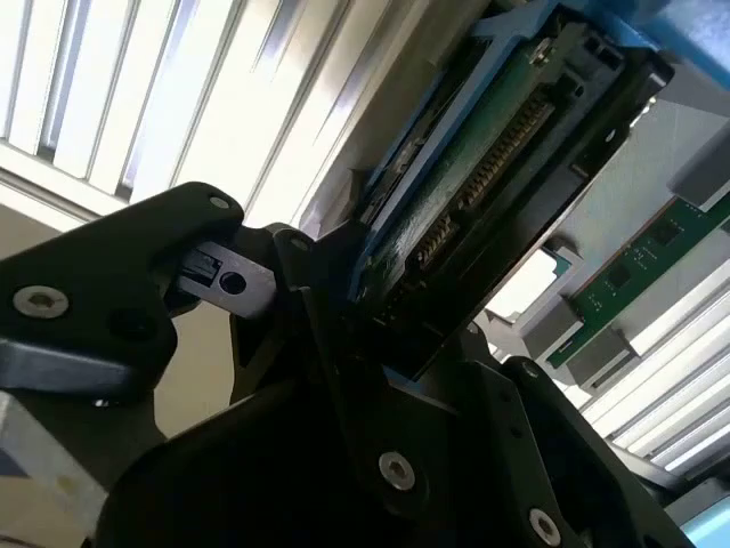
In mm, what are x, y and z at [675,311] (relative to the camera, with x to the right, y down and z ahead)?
(183, 23, 262)

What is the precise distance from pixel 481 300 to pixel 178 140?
0.190 meters

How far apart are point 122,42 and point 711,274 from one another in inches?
12.78

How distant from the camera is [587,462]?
0.303ft

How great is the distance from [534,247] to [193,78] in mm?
186

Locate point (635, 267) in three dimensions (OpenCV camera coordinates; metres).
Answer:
(0.138, -0.002, 0.226)

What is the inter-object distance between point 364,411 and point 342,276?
0.188 feet

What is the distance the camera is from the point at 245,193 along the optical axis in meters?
0.239

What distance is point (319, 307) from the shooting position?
0.097m

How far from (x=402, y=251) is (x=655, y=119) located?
0.166 m

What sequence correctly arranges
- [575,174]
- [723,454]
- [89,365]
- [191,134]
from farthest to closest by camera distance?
[723,454] → [191,134] → [575,174] → [89,365]

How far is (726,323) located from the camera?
26.5 cm

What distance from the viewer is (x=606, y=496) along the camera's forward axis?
86 mm

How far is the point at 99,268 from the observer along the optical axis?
0.251 feet

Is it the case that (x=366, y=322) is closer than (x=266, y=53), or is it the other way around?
(x=366, y=322)

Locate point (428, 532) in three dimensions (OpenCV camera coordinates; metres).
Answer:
(0.010, 0.038, 0.066)

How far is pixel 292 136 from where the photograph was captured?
0.729 ft

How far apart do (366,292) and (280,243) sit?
0.026m

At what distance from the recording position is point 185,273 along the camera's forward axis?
0.101 meters

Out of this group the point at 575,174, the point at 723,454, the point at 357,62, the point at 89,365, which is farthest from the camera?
the point at 723,454

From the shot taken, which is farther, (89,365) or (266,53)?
(266,53)

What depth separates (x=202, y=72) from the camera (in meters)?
0.209
